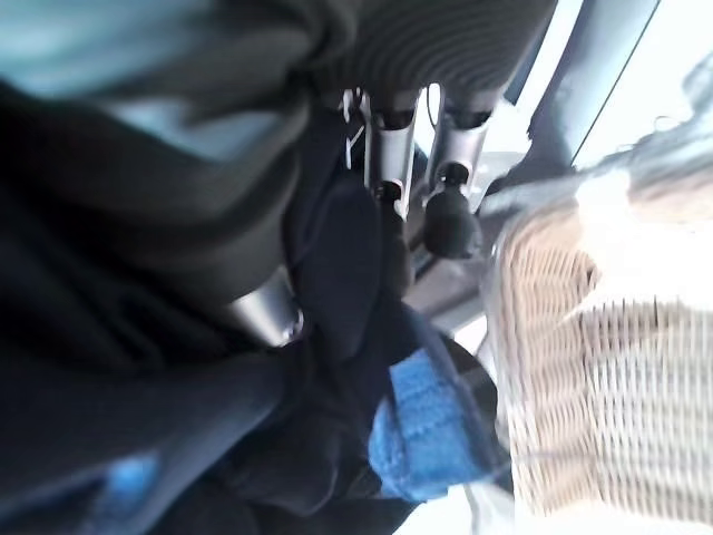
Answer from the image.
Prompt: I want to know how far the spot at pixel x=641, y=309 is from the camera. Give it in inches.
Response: 9.5 inches

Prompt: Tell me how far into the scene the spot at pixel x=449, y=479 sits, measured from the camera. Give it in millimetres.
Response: 85 millimetres

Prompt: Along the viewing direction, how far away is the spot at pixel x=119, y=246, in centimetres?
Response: 6.1 centimetres

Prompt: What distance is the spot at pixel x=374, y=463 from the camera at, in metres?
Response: 0.090 metres

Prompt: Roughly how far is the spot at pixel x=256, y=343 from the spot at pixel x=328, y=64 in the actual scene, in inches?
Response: 2.5 inches

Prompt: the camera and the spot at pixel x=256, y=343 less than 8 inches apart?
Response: yes

